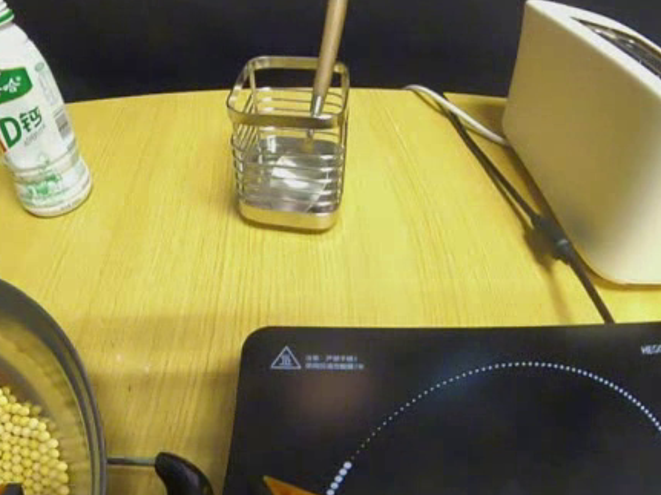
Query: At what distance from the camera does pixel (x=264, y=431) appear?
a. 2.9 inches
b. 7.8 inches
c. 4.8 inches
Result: b
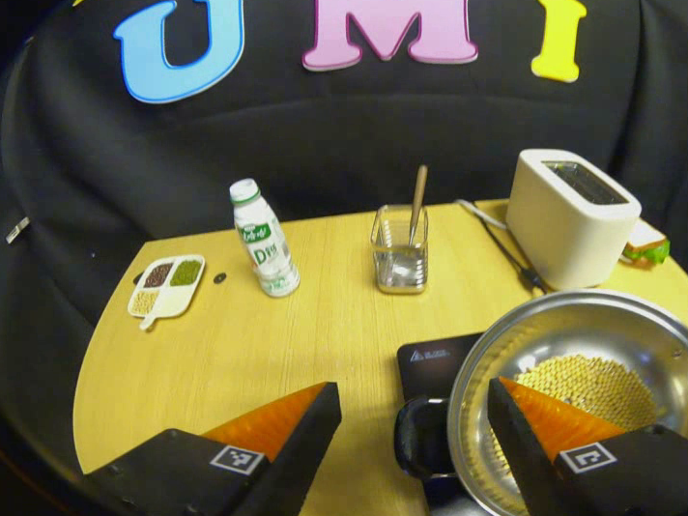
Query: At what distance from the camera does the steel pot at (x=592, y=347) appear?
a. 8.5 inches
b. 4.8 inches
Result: a
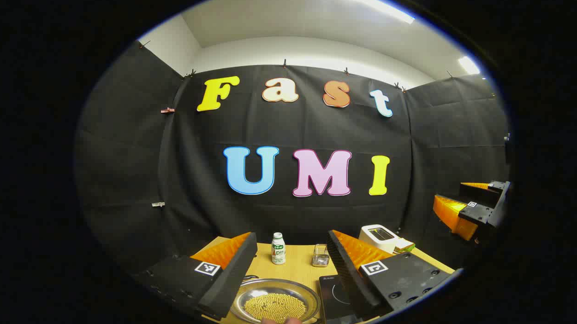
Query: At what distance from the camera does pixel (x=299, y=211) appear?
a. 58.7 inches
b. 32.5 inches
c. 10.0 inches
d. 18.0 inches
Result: b
